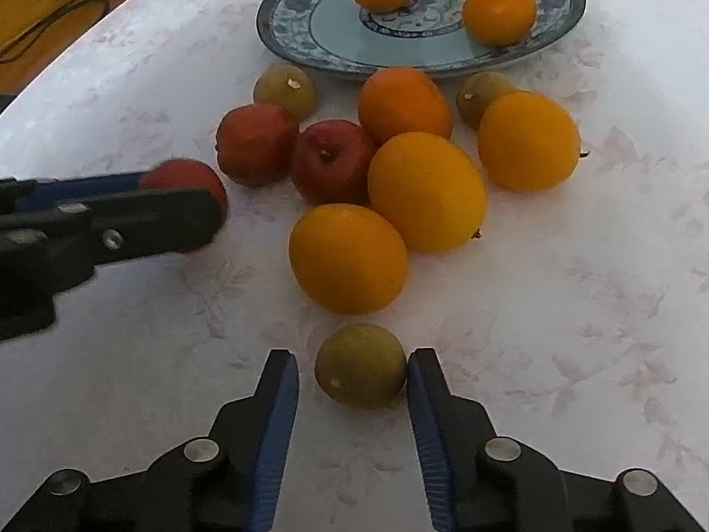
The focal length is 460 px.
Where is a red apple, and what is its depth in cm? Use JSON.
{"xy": [255, 137], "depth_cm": 16.2}
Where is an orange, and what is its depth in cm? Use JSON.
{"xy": [426, 185], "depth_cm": 13.2}
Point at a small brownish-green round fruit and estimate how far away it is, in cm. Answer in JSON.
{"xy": [360, 361], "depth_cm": 11.4}
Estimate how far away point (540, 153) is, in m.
0.136
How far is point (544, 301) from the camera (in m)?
0.134
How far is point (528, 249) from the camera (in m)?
0.144
